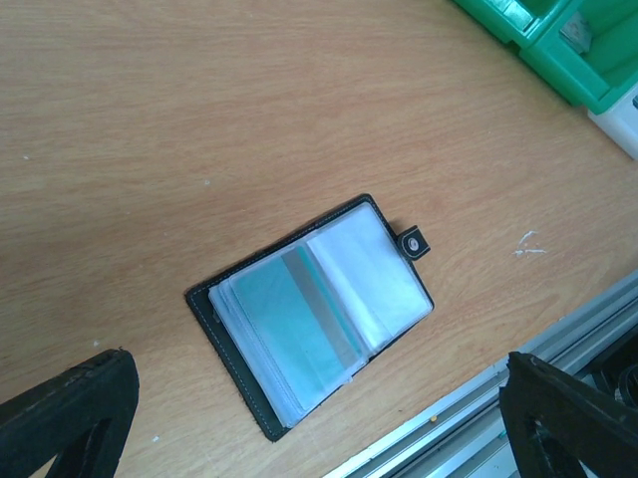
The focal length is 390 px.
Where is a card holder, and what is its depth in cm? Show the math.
Position in the image: (295, 318)
Endpoints: (227, 368), (422, 254)
Size in the image = √((422 - 227)² + (368 - 254)²) = 226 px
Actual size ≈ 15.2 cm
Distance from the camera = focal length · actual size / size in the image = 390 · 15.2 / 226 = 26.2 cm
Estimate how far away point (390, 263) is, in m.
0.28
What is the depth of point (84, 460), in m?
0.08
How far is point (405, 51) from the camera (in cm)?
36.8
